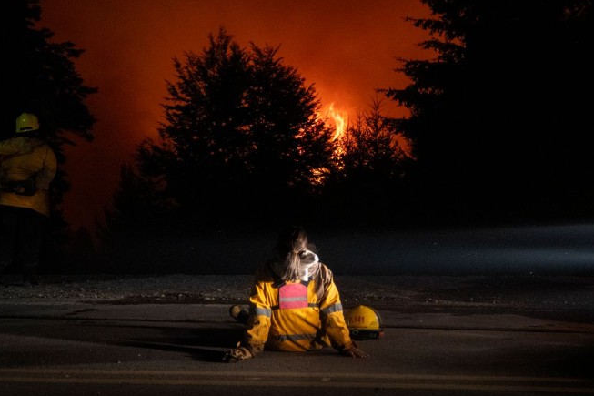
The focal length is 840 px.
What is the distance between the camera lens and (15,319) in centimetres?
945

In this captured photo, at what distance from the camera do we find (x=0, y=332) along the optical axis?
835 centimetres

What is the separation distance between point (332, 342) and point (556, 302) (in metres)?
5.55

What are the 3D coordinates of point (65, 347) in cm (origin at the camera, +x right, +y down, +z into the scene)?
(-203, 131, 745)

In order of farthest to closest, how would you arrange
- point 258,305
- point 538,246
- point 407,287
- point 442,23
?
point 442,23 > point 538,246 > point 407,287 > point 258,305

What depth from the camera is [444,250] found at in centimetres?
2587

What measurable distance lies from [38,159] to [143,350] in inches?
237

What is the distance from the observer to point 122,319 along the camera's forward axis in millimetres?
9492

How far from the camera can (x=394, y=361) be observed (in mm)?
6701

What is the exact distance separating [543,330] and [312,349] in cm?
269

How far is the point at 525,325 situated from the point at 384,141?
41492 mm

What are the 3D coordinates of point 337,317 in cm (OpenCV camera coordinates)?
(33, 96, 678)

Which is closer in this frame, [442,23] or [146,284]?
[146,284]

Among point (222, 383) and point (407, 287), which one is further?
point (407, 287)

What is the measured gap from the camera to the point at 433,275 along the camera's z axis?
55.0 ft

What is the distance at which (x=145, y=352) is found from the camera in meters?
7.20

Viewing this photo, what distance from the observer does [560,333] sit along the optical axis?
327 inches

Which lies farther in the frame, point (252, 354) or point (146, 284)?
point (146, 284)

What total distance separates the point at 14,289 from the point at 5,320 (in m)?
3.93

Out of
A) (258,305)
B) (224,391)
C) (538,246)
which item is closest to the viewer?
(224,391)

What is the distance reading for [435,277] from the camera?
49.4ft

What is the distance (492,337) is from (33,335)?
4.40 metres

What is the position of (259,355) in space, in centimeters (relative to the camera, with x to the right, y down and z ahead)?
(-31, 129, 696)
